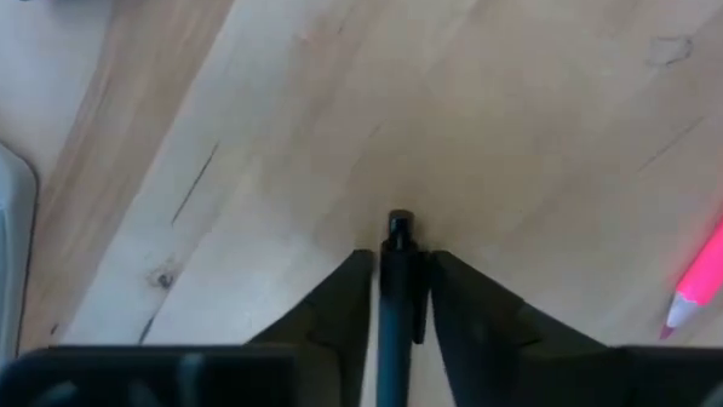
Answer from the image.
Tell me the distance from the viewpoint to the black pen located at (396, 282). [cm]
10.7 cm
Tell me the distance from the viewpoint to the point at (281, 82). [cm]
9.8 cm
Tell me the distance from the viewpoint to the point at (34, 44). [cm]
9.5 cm
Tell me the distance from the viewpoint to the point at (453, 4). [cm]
8.9 cm
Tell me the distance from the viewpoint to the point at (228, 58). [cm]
9.5 cm
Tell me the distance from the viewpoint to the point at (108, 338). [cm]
13.6 cm
